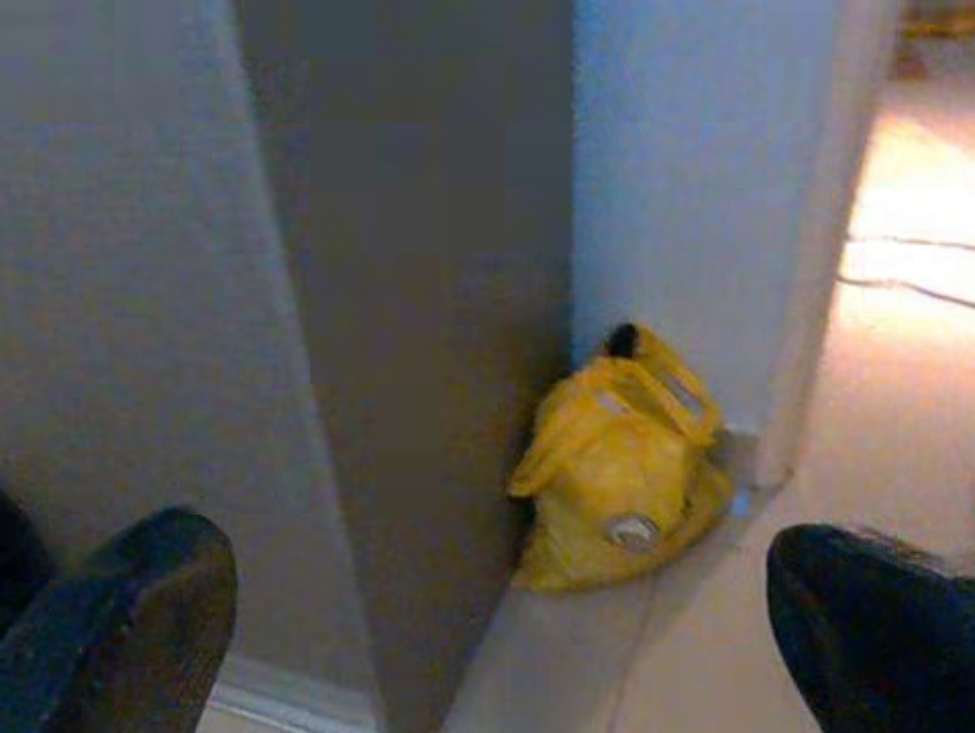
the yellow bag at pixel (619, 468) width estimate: 27.7 centimetres
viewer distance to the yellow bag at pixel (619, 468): 90.7 centimetres
